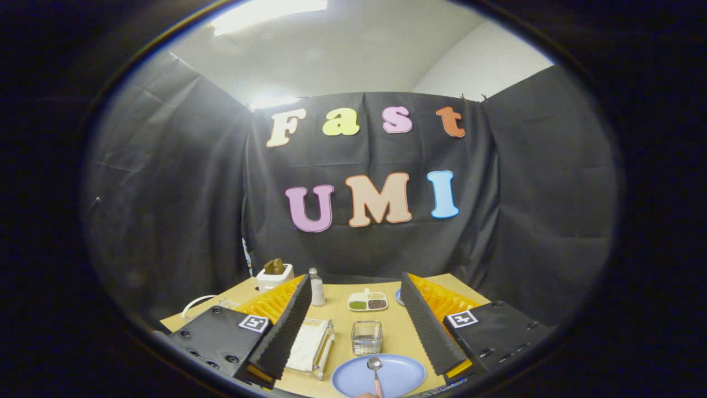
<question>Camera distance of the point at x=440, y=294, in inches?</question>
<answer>3.8</answer>
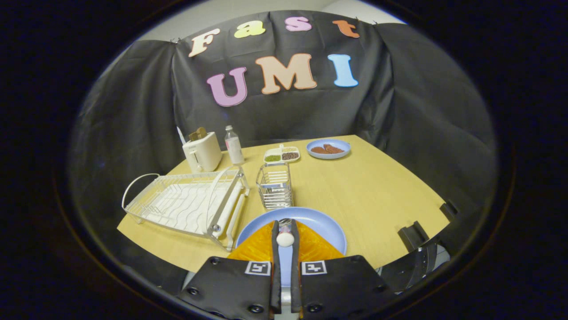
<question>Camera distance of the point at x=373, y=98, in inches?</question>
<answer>30.5</answer>
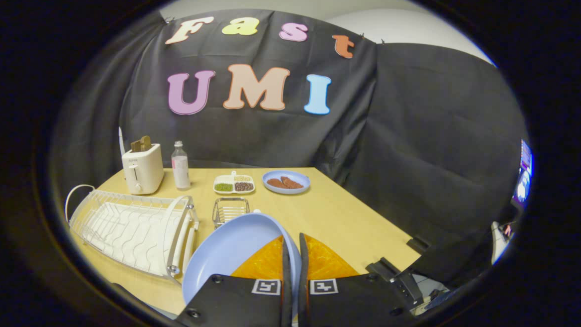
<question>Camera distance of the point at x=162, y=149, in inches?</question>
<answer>29.9</answer>
